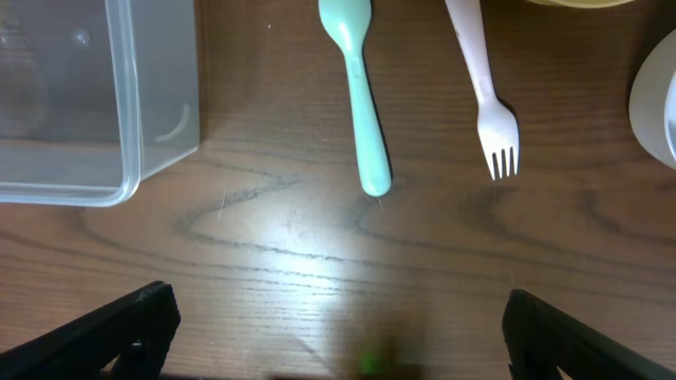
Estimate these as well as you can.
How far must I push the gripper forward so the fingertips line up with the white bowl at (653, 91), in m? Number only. 0.134
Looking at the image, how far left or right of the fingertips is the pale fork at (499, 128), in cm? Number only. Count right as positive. 11.0
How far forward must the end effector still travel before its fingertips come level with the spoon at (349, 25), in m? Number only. 0.176
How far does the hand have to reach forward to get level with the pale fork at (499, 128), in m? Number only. 0.156
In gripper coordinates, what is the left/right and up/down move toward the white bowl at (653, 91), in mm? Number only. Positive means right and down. (185, -40)
